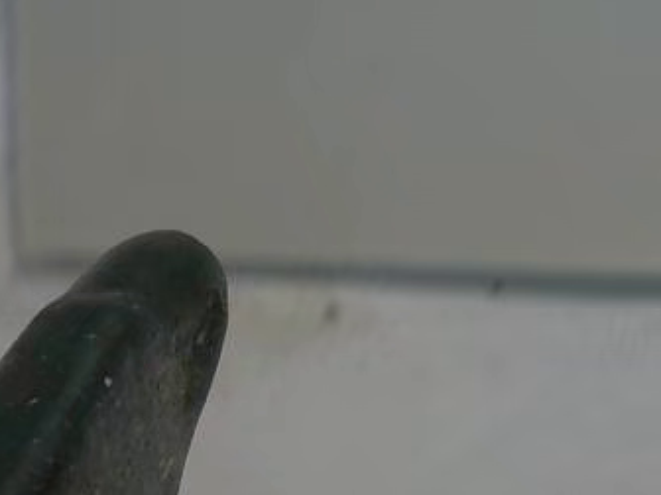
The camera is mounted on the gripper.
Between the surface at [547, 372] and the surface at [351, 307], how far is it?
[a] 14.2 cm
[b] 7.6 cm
b
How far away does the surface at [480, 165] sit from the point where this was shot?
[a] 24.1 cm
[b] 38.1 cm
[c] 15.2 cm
a
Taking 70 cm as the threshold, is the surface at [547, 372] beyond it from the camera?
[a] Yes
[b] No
b
